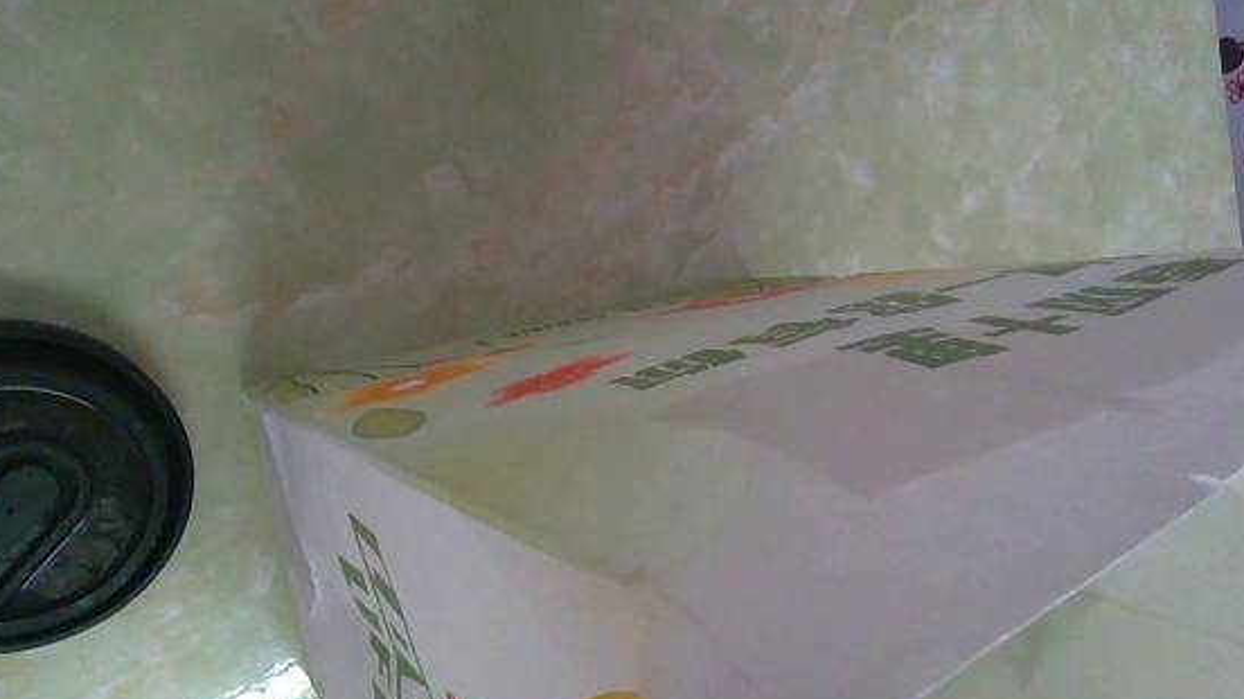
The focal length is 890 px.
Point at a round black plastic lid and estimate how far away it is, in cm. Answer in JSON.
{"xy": [50, 447], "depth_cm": 22.8}
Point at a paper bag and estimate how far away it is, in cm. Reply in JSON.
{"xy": [760, 508], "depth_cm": 10.0}
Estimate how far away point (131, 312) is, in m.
0.262
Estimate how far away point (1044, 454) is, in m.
0.099
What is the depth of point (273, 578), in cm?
29.2
